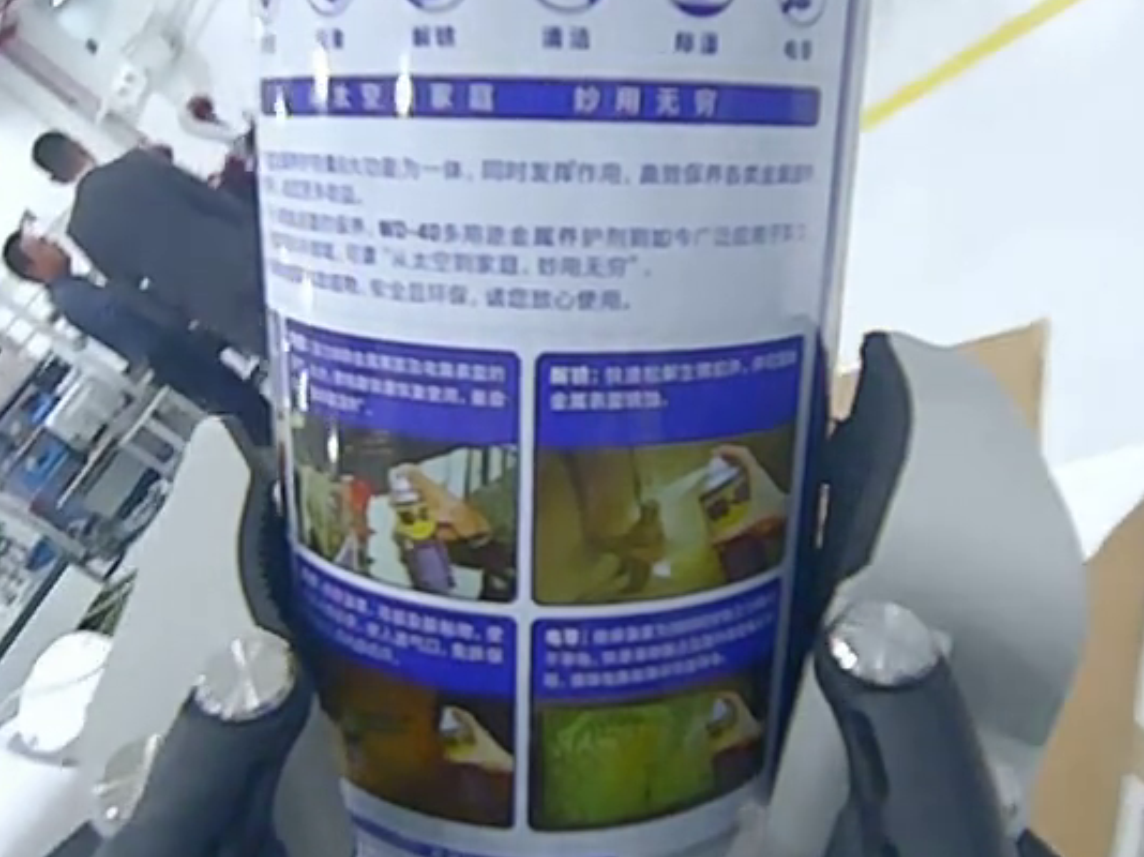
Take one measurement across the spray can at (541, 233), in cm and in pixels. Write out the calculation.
Actual span ≈ 5.4 cm
Edges: (264, 245), (842, 221)
Apparent span = √((842 − 264)² + (245 − 221)²) = 578 px
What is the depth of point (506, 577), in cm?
9.1
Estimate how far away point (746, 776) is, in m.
0.102
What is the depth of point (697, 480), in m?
0.091
